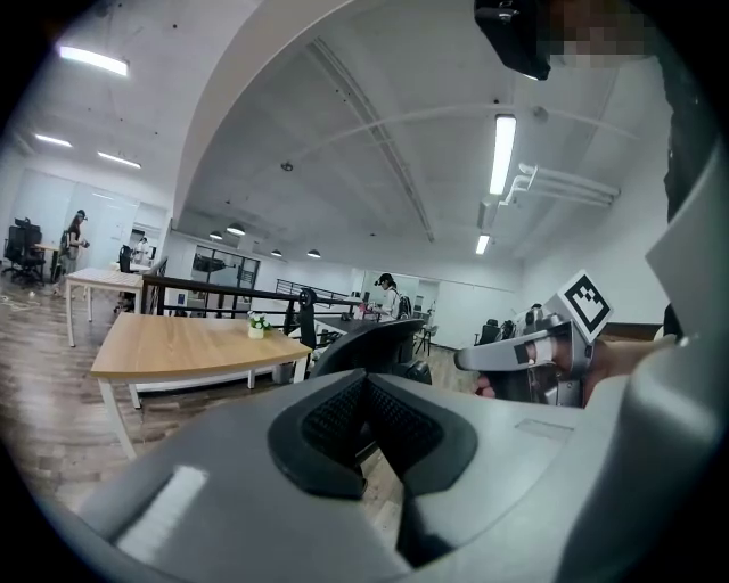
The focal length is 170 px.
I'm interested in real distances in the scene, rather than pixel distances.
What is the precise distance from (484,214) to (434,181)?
113.7 cm

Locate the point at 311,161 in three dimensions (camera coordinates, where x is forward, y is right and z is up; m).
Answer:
(2.829, -1.026, 2.505)

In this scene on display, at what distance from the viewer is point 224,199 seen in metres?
4.296

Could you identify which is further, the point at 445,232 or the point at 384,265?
the point at 384,265

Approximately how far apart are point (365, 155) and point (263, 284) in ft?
18.676

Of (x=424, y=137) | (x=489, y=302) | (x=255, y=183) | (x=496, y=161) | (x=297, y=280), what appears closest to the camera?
(x=496, y=161)

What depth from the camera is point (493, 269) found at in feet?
15.374

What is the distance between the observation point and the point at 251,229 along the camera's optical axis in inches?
230.43

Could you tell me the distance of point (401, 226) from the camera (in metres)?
5.088

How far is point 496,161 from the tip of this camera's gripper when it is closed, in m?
2.376

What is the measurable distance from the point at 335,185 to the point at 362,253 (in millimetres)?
3158

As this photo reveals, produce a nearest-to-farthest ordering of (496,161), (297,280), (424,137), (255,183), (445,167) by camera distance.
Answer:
(496,161)
(424,137)
(445,167)
(255,183)
(297,280)

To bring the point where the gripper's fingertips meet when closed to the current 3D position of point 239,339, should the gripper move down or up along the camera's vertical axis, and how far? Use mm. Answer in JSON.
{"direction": "down", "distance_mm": 297}

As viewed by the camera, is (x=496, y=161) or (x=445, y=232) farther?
(x=445, y=232)

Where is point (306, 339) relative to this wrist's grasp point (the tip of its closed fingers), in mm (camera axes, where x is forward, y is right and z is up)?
(1314, -506, -392)

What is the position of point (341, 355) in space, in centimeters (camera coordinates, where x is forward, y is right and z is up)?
(22.5, -3.1, -9.2)

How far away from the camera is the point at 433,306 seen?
5.564 m

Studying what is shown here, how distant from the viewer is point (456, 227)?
167.76 inches

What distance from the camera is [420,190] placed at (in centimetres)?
316.2

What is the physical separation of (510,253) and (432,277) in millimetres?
2607

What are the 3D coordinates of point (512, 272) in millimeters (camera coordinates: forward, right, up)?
(4388, 4616, 509)

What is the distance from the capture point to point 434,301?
18.349 ft

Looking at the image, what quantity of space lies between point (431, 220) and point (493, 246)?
6.783 ft

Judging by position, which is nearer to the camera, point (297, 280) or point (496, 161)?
point (496, 161)

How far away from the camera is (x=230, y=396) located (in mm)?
1267

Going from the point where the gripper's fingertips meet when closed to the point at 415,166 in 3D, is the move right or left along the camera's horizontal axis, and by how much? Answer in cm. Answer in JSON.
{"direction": "right", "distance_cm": 87.2}

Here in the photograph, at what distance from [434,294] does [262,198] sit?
20.577 ft
